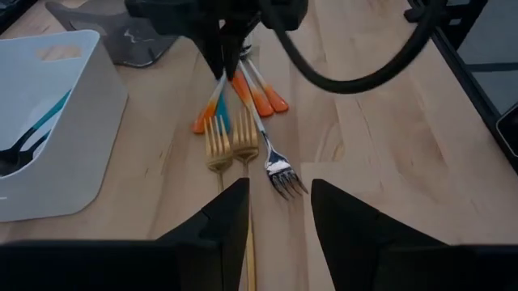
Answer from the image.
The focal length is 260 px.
From the hand's current position, the gold utensil @ (218, 150) is to the left.
Measured along the approach axis, the fingertips are short of the blue handle @ (44, 120) by 6.8 inches.
Looking down the gripper's axis, the fingertips are behind the gold utensil @ (218, 150) by 6.5 inches.
The left/right displacement of the blue handle @ (44, 120) relative to the tool tip is 9.6 inches left.
